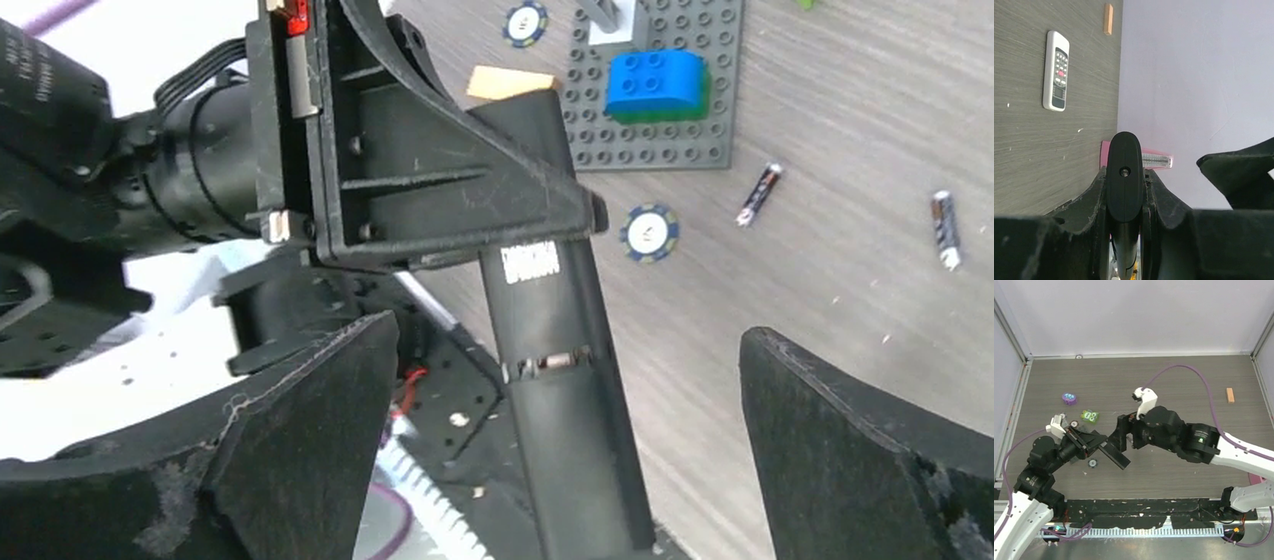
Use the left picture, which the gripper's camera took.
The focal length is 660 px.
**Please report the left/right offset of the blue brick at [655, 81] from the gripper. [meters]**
0.050m to the right or so.

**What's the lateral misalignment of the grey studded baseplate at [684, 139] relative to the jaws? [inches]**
Roughly 2.8in to the right for the grey studded baseplate at [684, 139].

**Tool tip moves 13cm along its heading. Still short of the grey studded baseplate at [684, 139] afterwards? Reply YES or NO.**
YES

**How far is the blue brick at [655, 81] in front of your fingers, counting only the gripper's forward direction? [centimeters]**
26.2cm in the pointing direction.

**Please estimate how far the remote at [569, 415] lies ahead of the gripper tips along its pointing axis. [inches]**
0.6in more.

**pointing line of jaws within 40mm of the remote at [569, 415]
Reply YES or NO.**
NO

